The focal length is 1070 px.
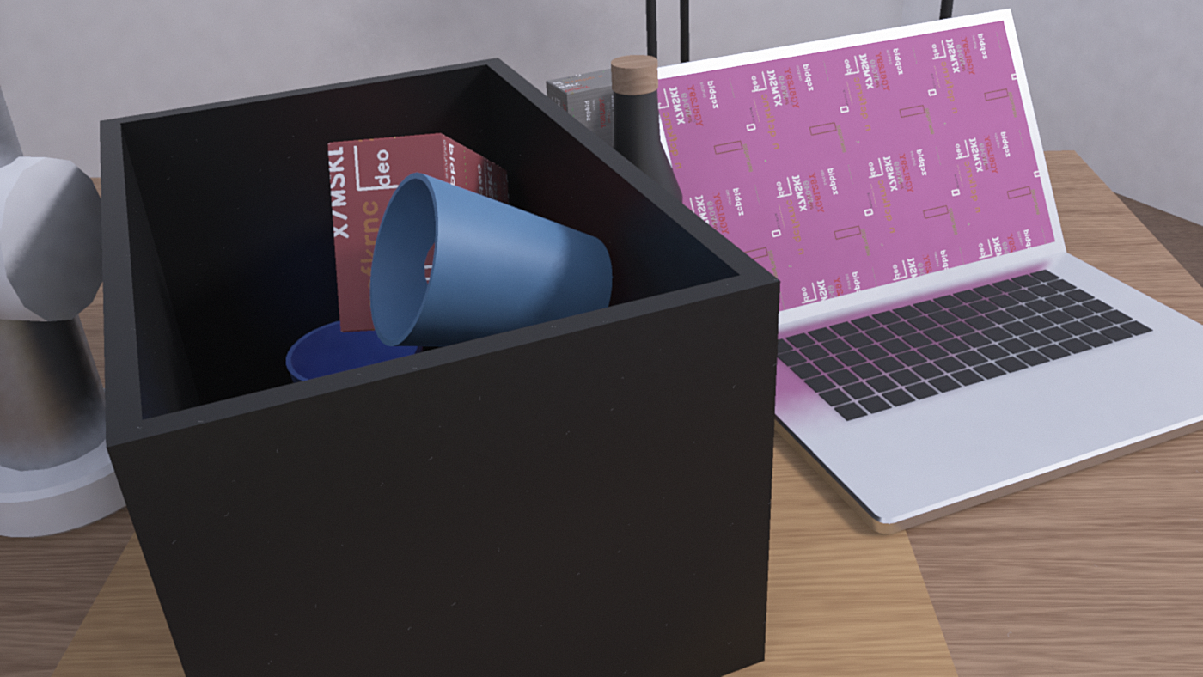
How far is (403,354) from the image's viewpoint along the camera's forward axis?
2.332 feet

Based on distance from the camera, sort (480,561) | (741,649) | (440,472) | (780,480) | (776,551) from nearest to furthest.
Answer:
(440,472), (480,561), (741,649), (776,551), (780,480)

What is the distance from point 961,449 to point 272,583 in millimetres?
442

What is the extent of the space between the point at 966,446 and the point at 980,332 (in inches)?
5.83

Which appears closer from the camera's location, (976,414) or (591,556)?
(591,556)

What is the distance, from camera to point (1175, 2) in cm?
281.9

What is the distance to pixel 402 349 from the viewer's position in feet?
2.329

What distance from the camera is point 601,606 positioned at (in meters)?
0.487

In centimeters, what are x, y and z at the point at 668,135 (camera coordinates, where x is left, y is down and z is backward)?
(-5.0, -15.2, -80.3)

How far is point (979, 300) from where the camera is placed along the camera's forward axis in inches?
33.12

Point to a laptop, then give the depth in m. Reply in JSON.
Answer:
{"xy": [923, 269], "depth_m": 0.864}

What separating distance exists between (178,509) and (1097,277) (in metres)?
0.740

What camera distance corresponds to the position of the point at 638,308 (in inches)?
16.78

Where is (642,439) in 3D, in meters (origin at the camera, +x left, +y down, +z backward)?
(-0.017, 0.042, -0.451)

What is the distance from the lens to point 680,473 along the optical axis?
468mm

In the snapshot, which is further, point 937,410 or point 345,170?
point 937,410

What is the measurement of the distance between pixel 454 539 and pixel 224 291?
376 mm

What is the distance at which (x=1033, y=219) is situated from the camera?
2.947ft
